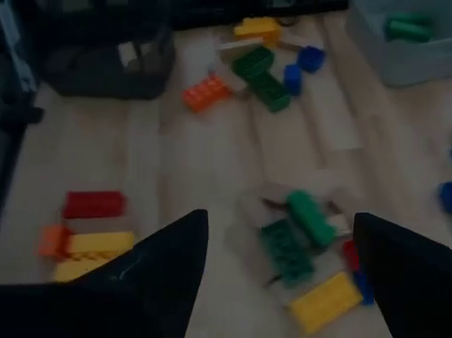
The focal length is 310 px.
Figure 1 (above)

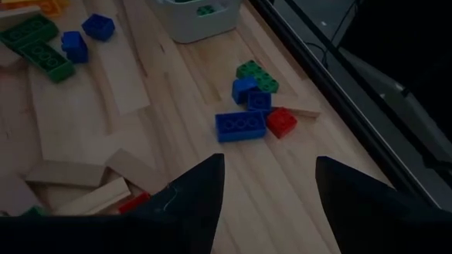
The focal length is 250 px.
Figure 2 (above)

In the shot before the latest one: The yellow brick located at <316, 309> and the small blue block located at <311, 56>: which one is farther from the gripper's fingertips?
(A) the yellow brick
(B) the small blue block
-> B
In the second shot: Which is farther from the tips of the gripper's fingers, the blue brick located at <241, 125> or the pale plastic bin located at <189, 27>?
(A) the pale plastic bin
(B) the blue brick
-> A
